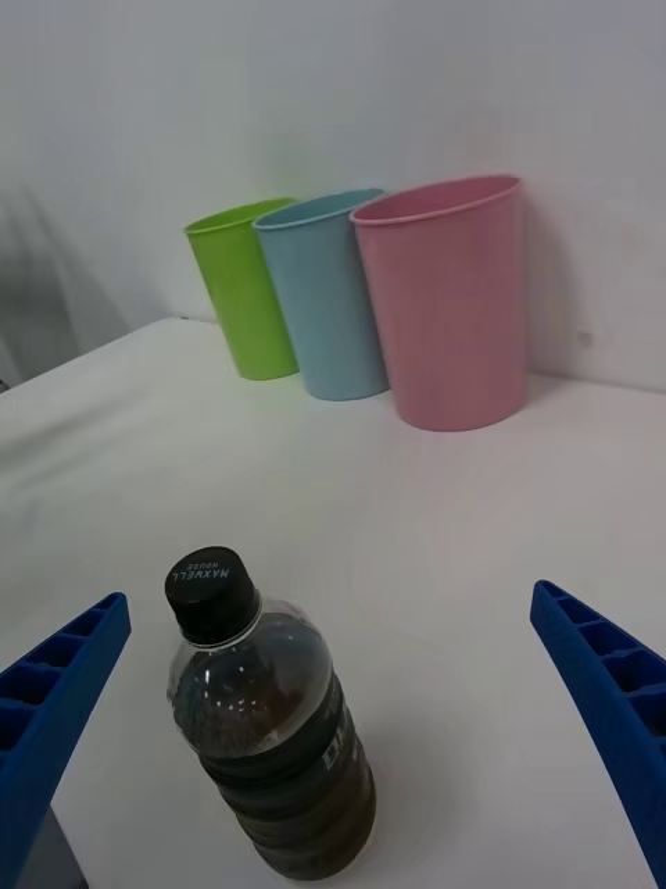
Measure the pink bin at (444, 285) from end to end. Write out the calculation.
Actual size ≈ 26.1 cm
Endpoints: (432, 185), (488, 423)
Size in pixels = √((488 − 432)² + (423 − 185)²) = 244 px
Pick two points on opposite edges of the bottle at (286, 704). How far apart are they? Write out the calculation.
Actual size ≈ 6.5 cm
Endpoints: (188, 740), (339, 686)
Size in pixels = √((339 − 188)² + (740 − 686)²) = 160 px
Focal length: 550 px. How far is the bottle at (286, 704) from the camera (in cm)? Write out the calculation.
Distance from the camera = focal length × actual size / size in pixels = 550 × 6.5 / 160 = 22.3 cm
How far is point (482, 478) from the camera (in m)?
0.503
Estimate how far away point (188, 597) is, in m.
0.189
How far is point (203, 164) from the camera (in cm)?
87.3
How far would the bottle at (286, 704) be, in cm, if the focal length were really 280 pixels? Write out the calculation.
Distance from the camera = focal length × actual size / size in pixels = 280 × 6.5 / 160 = 11.4 cm
